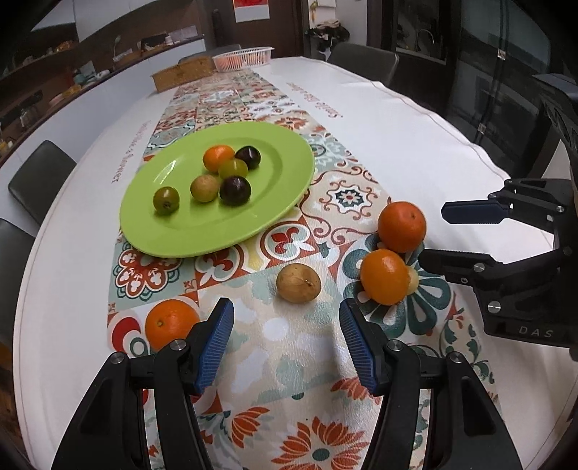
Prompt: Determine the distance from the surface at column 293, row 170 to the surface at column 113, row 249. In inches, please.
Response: 8.3 inches

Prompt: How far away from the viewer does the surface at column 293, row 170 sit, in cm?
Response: 20.6 centimetres

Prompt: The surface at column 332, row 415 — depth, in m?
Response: 0.104 metres

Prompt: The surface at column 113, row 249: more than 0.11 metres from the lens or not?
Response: yes

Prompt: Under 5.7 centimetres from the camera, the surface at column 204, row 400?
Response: no

